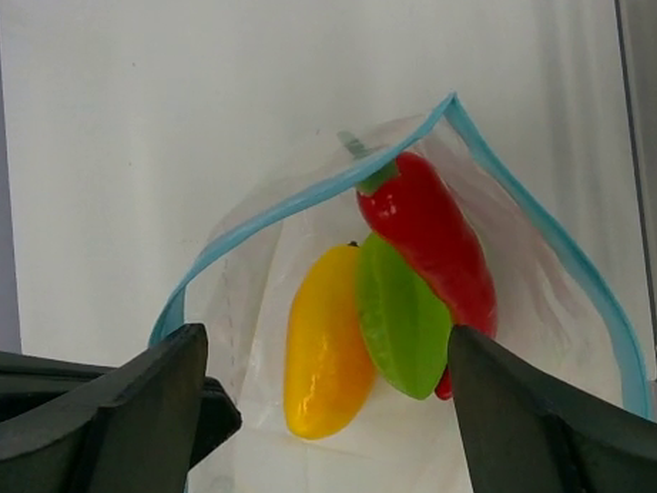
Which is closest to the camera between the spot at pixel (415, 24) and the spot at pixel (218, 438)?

the spot at pixel (218, 438)

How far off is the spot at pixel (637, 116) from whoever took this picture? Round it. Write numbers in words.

twenty centimetres

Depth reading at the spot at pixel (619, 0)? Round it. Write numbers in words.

twenty centimetres

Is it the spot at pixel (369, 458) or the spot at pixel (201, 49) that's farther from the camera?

the spot at pixel (201, 49)

